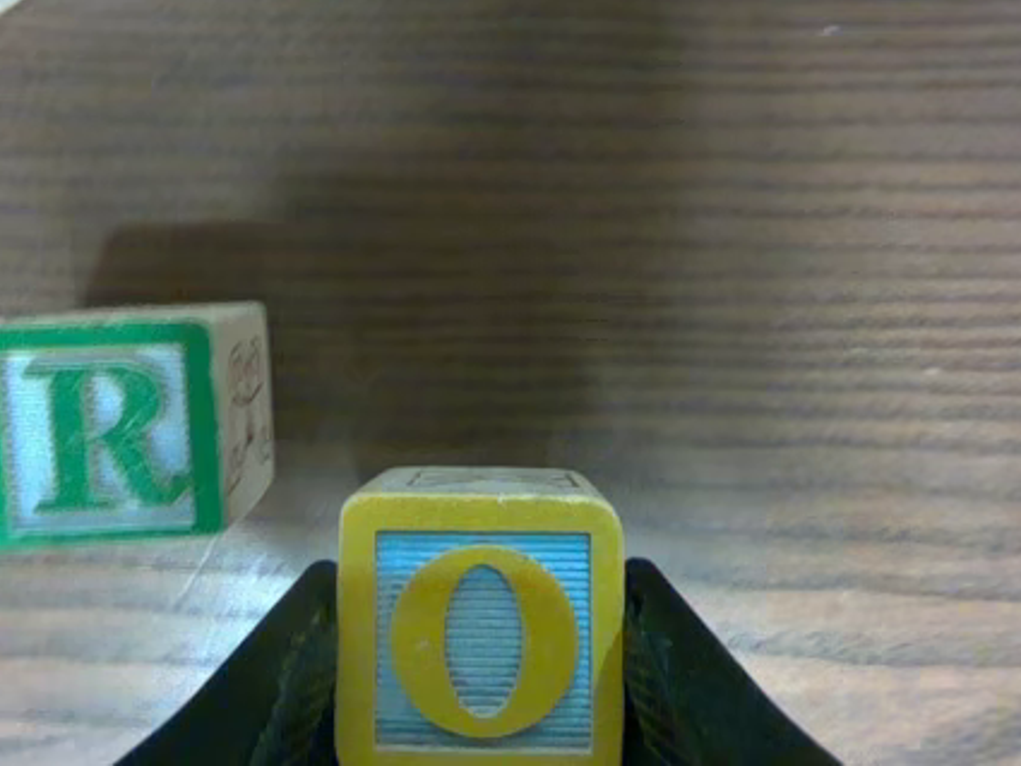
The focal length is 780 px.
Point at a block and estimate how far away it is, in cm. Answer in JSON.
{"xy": [484, 548], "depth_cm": 7.9}
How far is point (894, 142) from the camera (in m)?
0.125
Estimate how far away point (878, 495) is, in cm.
13.1
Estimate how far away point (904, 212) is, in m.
0.126
